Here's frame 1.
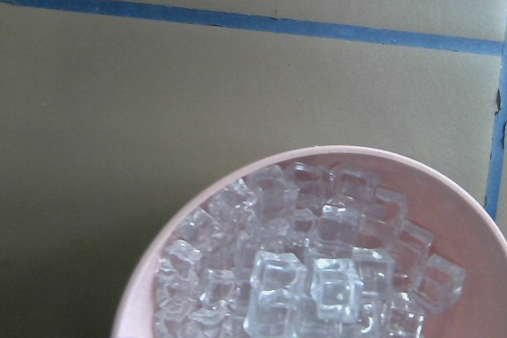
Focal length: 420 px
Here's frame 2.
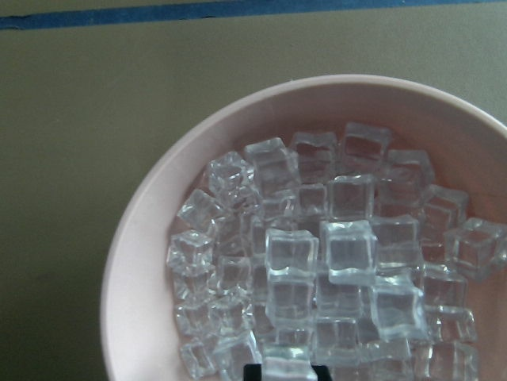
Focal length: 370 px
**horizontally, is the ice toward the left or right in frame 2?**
right

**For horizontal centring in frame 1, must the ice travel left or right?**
left

